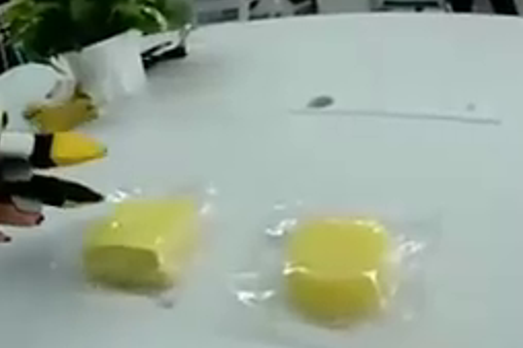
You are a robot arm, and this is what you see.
Which has the larger depth value, the rounder block seen at x=338, y=266 or the potted plant?
=> It would be the potted plant.
Please tell me the depth of the squarish block seen at x=143, y=239 as seen from the camera.
=> That's 14.2 inches.
I'm about to grab the rounder block seen at x=338, y=266. How wide is it?
=> About 2.9 inches.
the squarish block seen at x=143, y=239, width
=> About 4.0 inches, judging by the image.
